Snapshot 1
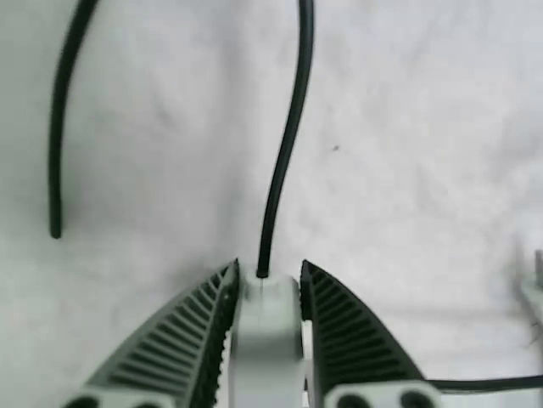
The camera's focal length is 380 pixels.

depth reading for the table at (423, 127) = 12.6 cm
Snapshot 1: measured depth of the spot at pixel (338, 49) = 11.7 cm
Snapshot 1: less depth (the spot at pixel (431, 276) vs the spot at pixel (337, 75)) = The spot at pixel (337, 75)
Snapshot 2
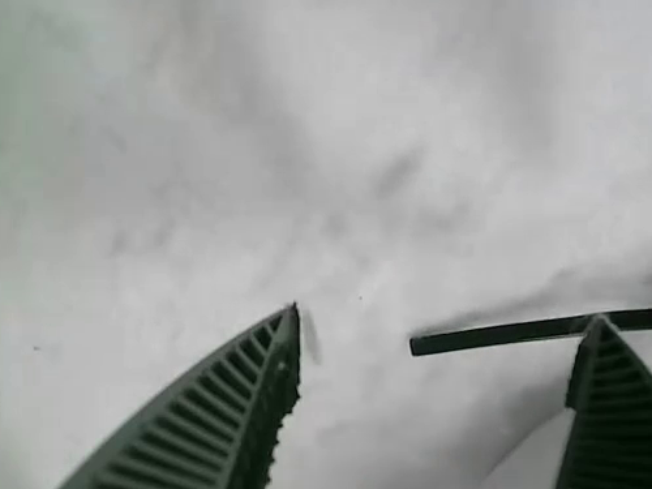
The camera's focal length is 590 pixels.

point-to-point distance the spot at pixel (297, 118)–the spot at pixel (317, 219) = 2.9 cm
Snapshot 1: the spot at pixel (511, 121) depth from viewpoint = 12.4 cm
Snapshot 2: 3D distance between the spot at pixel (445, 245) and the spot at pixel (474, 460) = 8.4 cm
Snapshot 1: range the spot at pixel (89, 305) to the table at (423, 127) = 14.5 cm
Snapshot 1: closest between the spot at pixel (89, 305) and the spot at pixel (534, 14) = The spot at pixel (534, 14)
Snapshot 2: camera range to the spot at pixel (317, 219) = 15.9 cm
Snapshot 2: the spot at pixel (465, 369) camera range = 18.0 cm
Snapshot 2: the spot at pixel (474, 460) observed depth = 19.9 cm
